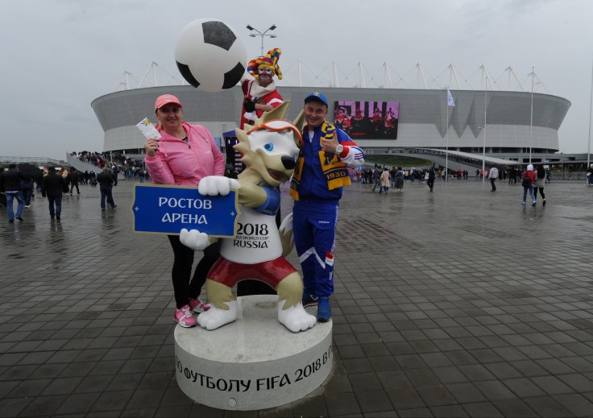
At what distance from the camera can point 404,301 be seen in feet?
14.9

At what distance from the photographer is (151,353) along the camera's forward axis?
3.34 meters

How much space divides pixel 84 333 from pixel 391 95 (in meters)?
66.0

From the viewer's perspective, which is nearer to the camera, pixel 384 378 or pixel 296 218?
pixel 384 378

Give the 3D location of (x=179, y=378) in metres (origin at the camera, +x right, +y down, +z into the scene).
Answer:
(-0.87, 1.26, 2.79)

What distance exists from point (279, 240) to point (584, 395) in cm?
250

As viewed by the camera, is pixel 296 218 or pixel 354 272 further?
pixel 354 272

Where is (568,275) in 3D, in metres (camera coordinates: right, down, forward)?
(4.02, 0.99, 5.53)

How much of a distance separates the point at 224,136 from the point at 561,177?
48.0m

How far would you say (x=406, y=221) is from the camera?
1124 centimetres

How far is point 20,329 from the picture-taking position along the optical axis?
385 cm

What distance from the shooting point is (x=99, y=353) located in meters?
3.33

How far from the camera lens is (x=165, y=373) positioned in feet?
9.93

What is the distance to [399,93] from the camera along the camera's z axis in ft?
209

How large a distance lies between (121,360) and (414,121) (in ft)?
224

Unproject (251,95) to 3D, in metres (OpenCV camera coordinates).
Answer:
(-0.46, -1.18, 3.88)

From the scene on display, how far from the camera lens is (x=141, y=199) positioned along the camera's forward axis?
2.73 metres

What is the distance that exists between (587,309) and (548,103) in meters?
75.8

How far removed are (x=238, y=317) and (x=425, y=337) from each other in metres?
1.79

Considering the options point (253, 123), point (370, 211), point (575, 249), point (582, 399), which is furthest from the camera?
point (370, 211)

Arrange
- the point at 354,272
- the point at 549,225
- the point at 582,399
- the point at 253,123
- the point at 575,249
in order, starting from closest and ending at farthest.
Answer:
the point at 582,399, the point at 253,123, the point at 354,272, the point at 575,249, the point at 549,225

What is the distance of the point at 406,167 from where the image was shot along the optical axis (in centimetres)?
5372

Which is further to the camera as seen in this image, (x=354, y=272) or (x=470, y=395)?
(x=354, y=272)
